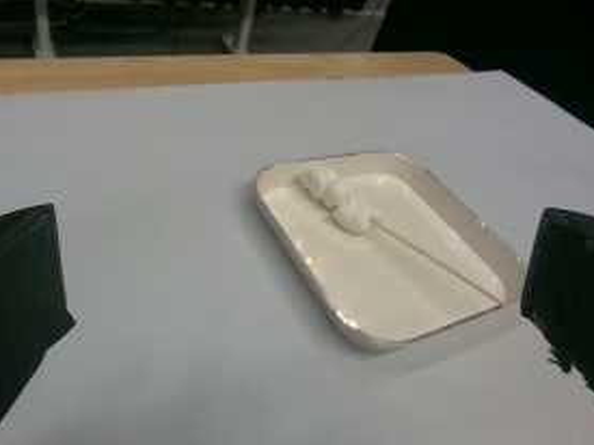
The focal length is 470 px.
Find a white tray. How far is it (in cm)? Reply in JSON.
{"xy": [392, 297], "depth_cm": 28.6}
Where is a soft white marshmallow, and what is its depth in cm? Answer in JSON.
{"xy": [338, 191], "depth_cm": 32.6}
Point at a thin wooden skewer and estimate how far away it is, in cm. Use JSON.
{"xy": [389, 232], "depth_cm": 32.7}
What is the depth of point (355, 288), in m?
0.285
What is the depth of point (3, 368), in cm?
7.2
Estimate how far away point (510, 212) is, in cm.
38.1
